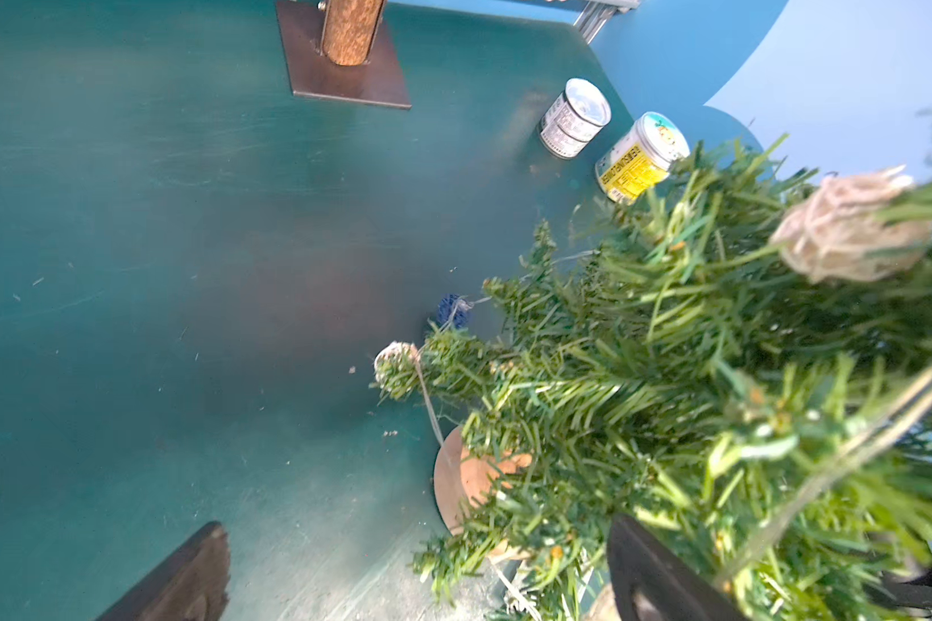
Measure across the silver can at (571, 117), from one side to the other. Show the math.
Actual span ≈ 6.9 cm
Edges: (554, 101), (592, 137)
Span in pixels = sqrt((592 - 554)^2 + (137 - 101)^2) = 52 px
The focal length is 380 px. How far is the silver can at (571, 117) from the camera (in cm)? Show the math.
Distance from the camera = focal length * actual span / span in pixels = 380 * 6.9 / 52 = 50.4 cm
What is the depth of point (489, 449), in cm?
17.4
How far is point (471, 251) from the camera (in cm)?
42.2
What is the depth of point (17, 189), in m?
0.284
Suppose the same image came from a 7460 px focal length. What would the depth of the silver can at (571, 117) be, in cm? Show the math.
Distance from the camera = focal length * actual span / span in pixels = 7460 * 6.9 / 52 = 989.9 cm
